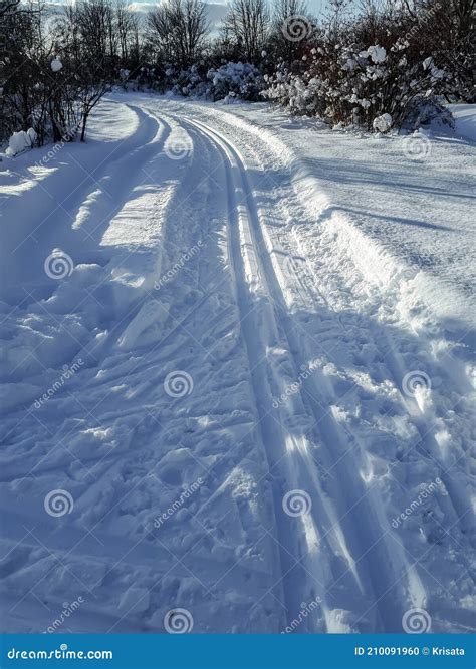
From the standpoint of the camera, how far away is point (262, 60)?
31266mm

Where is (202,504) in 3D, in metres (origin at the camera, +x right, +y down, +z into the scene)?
(-0.21, 1.01, 2.79)

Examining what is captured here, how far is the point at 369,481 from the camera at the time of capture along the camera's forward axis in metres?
2.86

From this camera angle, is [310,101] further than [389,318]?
Yes

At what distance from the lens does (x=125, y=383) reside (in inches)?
151

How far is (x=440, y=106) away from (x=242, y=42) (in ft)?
104

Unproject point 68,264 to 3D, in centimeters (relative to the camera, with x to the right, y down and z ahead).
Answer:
(-204, -85, 566)

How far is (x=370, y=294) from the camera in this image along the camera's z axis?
15.8ft

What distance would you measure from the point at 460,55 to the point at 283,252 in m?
12.5

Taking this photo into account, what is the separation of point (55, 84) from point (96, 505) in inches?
475

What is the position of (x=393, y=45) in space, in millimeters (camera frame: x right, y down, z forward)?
(4099, -7640, 12438)

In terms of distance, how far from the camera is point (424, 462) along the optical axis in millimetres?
2932

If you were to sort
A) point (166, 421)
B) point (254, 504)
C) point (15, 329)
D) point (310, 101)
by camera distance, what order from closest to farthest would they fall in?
point (254, 504)
point (166, 421)
point (15, 329)
point (310, 101)

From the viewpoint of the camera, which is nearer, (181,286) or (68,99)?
(181,286)

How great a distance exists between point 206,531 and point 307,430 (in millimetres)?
992

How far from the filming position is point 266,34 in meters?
38.2

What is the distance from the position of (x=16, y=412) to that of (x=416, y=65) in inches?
527

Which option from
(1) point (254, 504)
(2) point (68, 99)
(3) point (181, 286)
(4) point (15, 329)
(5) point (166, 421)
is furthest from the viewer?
(2) point (68, 99)

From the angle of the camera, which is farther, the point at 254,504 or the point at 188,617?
the point at 254,504

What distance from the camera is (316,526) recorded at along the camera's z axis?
263 cm

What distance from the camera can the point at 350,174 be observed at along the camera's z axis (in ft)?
29.9

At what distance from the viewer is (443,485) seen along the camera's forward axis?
278cm

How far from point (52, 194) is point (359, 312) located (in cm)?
585
